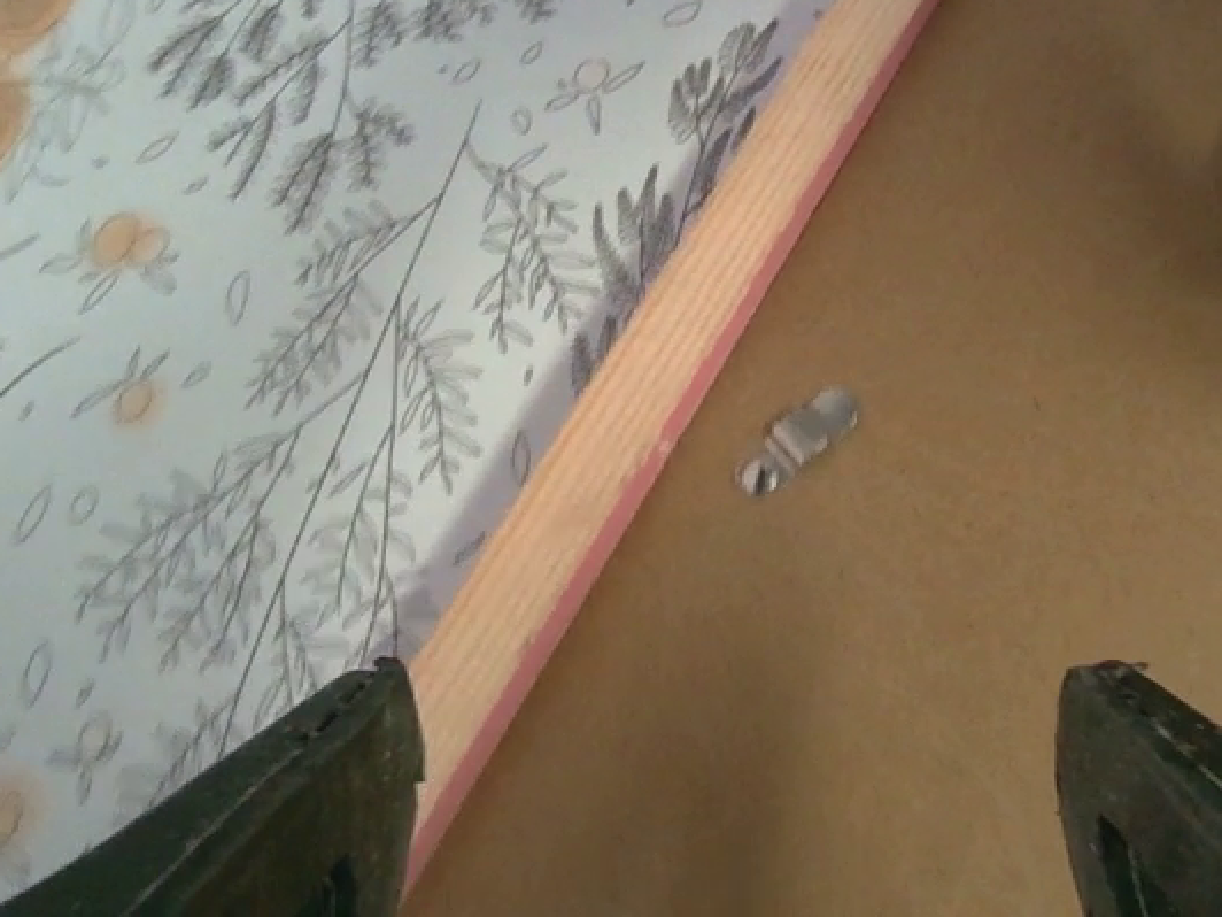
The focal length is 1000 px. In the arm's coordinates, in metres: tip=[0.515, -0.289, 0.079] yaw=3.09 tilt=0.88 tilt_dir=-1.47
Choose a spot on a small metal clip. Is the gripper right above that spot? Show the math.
Small metal clip: pixel (814, 424)
Spot straight below the gripper: (805, 755)
Error right in the image ≈ 0.003 m
Error up in the image ≈ 0.051 m
Image right, in the arm's axes = (cos(yaw), sin(yaw)) = (cos(3.09), sin(3.09)) = (-0.999, 0.052)
Image up, in the arm's axes = (-sin(yaw), cos(yaw)) = (-0.052, -0.999)
Move = error right * image right + error up * image up = 0.003 * (-0.999, 0.052) + 0.051 * (-0.052, -0.999) = (-0.006, -0.051) m
New position = tip + move = (0.515, -0.289) + (-0.006, -0.051) = (0.509, -0.340) m
Distance to move = sqrt((-0.006)^2 + (-0.051)^2) = 0.051 m
Lined up (within 0.02 m)? 0.051 >= 0.02, so no
